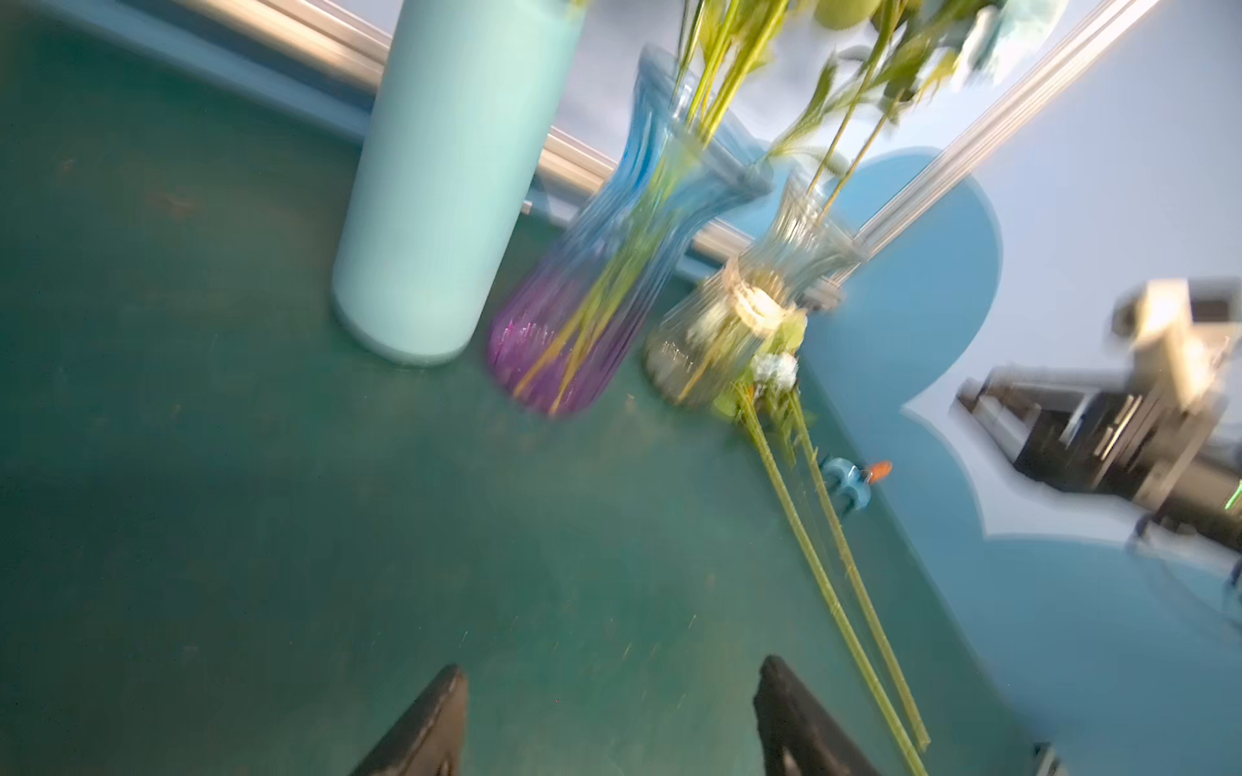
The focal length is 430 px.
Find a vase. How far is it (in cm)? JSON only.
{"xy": [566, 327], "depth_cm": 28.8}
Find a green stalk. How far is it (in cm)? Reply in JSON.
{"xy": [795, 402], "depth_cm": 60.8}
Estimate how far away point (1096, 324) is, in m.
0.52
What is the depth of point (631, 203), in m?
0.24
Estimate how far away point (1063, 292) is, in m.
0.54
